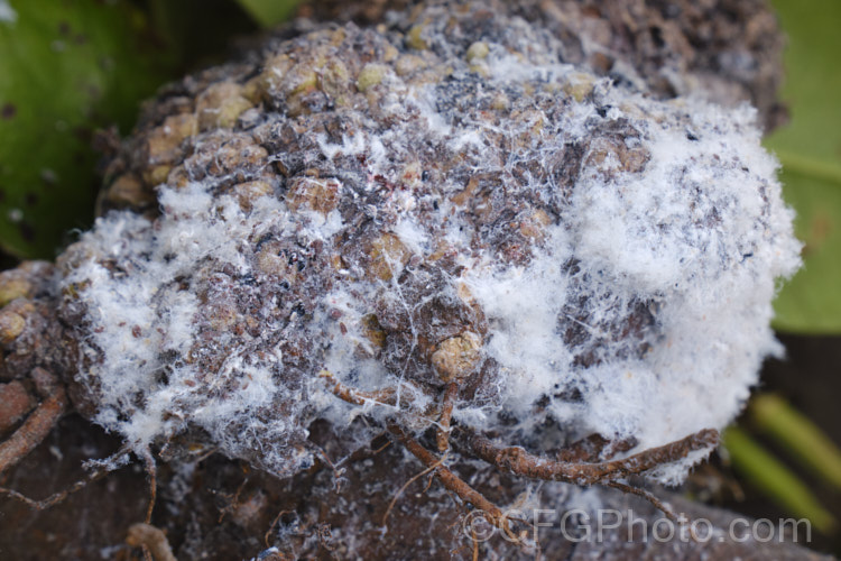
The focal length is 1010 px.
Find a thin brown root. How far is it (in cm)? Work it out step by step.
Position in the image: (583, 471)
Opposite edges: (473, 453), (718, 440)
Apparent span = sqrt((718 - 473)^2 + (453 - 440)^2) = 245 px
Physical span ≈ 2.6 cm
Depth = focal length * physical span / apparent span = 1010 * 2.6 / 245 = 10.7 cm
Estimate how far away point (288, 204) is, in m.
0.114
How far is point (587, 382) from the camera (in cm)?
12.0
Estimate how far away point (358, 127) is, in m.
0.119
